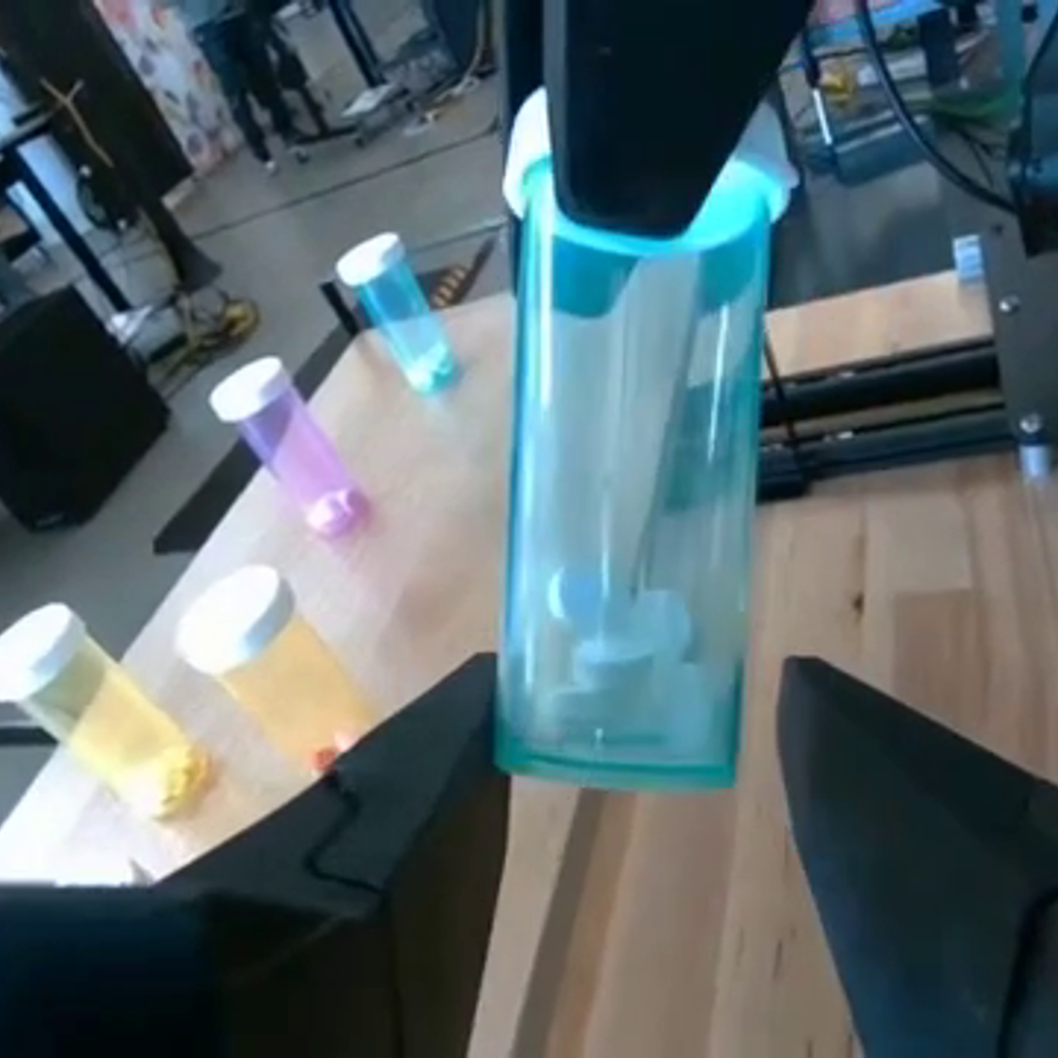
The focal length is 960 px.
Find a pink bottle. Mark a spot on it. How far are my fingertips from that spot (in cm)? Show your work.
Where the fingertips would meet: at (664, 702), depth: about 11.0 cm
Pink bottle: at (254, 398), depth: about 31.1 cm
Ahead = object depth - fingertip depth = 31.1 - 11.0 = 20.1 cm
Right of the fingertips: about -11.6 cm
Down from the fingertips: about -6.4 cm
Total distance = sqrt(ahead^2 + right^2 + down^2) = sqrt(20.1^2 + (-11.6)^2 + (-6.4)^2) = 24.1 cm
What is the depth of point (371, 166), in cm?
493.1
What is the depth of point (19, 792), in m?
2.108
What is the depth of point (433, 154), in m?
4.657
